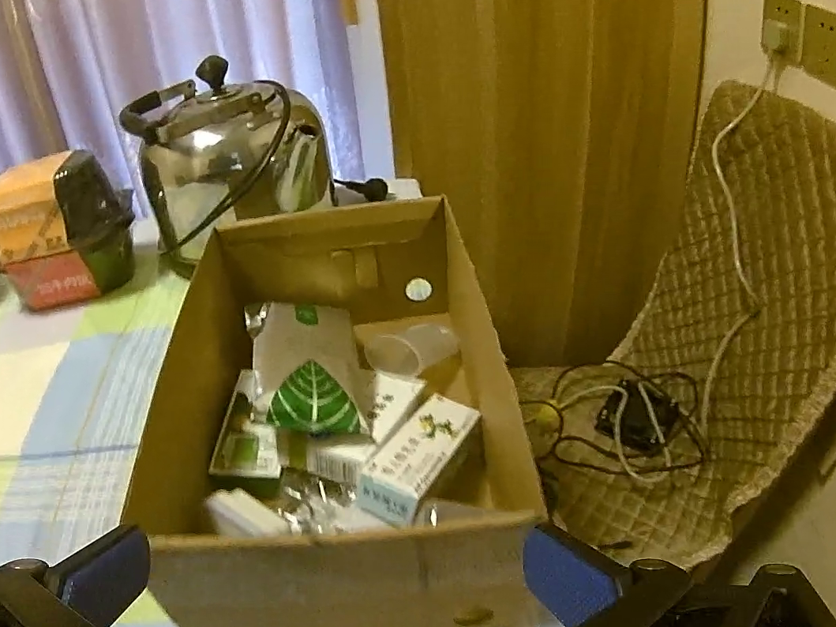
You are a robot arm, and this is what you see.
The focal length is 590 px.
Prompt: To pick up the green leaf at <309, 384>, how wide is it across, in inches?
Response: 2.1 inches.

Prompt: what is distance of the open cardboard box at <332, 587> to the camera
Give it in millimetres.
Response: 294 millimetres.

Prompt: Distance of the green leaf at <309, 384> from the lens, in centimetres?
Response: 41.6 centimetres.

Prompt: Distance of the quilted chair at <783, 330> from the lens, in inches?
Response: 21.7 inches.

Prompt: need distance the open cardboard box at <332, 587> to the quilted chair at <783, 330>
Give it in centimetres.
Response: 61.9 centimetres.

